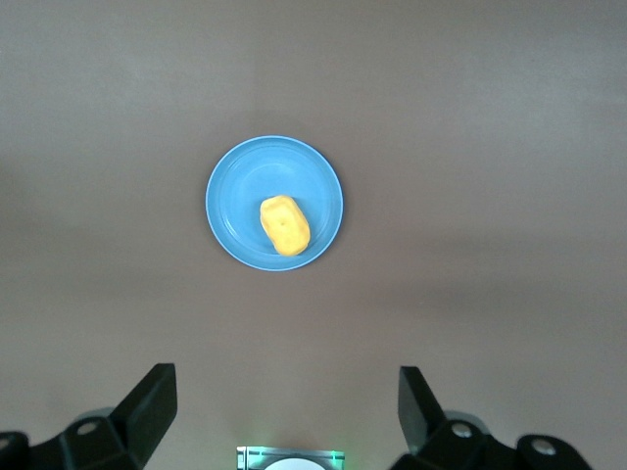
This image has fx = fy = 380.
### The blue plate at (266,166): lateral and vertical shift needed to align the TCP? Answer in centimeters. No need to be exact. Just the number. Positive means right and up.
(-6, 12)

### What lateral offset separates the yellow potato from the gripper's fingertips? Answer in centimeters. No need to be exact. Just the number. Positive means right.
-3

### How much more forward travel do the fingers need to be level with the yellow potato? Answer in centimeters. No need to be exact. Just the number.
37

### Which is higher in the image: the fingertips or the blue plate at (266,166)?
the blue plate at (266,166)

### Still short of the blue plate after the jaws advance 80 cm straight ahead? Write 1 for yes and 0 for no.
0

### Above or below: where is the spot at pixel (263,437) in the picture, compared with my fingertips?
below

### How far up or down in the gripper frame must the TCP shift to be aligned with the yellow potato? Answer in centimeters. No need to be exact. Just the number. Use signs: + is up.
4

